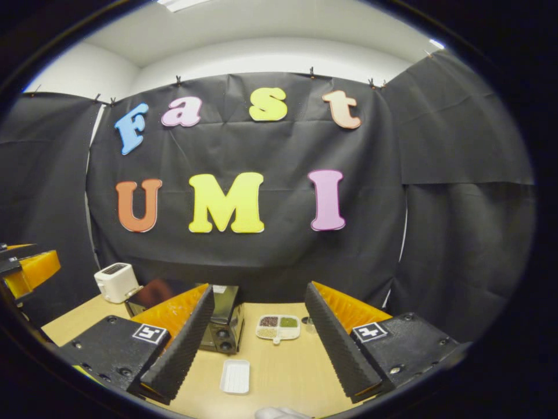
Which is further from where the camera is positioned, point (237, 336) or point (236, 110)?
point (236, 110)

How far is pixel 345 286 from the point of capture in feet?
2.635

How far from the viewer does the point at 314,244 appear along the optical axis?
2.592 feet

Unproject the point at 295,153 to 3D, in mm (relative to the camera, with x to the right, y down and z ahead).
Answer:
(79, -282, 796)

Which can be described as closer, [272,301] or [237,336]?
[237,336]

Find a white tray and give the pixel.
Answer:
(235, 376)

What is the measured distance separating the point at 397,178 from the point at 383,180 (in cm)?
9.5

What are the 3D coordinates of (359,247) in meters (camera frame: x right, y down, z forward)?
(0.381, 0.193, 0.800)

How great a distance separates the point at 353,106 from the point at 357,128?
0.159 meters

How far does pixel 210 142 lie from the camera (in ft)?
2.518

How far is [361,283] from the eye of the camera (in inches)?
31.76

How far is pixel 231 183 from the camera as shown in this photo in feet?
2.585

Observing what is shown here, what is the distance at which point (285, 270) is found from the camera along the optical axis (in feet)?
2.578

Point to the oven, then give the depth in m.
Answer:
[226, 326], 0.368 m

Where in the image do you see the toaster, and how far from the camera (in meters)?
(116,280), 0.523 meters

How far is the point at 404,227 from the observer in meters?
0.802

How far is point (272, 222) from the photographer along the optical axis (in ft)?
2.587

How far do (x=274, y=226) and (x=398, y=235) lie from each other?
0.637 m

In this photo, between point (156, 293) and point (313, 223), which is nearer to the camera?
point (156, 293)

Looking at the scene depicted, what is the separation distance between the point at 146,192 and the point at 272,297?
83.2 cm
